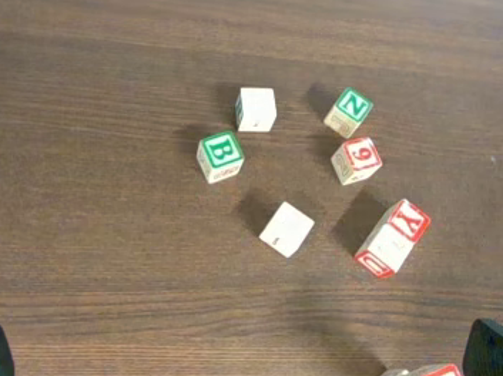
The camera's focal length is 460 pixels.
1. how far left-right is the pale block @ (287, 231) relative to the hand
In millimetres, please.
36 millimetres right.
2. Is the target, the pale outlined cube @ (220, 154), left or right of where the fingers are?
Left.
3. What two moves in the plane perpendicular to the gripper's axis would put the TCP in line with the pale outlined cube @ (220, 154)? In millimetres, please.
20 millimetres left, 79 millimetres down.
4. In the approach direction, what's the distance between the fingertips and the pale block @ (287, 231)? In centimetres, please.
25.2 centimetres.
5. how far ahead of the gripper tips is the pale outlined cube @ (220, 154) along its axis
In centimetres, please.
29.5 centimetres.
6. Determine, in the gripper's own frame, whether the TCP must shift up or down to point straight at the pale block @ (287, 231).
Down.
